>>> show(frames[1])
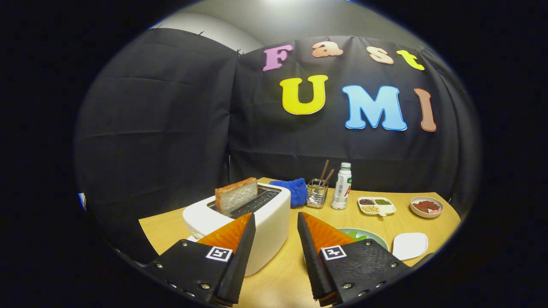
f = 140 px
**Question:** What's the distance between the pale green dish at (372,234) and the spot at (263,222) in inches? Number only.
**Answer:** 11.8

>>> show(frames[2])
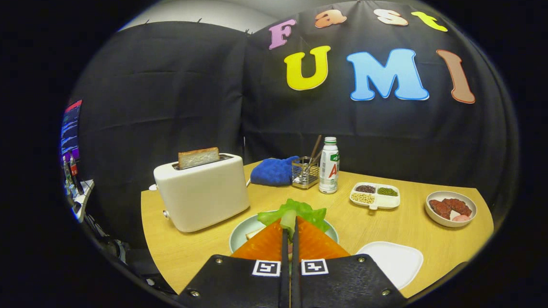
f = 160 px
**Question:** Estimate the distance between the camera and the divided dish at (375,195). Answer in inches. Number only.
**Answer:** 15.4

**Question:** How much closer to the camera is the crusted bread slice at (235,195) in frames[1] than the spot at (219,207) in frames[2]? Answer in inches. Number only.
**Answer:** 4.1

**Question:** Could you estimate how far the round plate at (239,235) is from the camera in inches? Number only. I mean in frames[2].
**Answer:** 10.7

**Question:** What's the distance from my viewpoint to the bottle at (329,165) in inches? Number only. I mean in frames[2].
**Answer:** 18.3

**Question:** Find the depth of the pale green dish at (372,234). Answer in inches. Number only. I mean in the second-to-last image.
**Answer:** 9.8

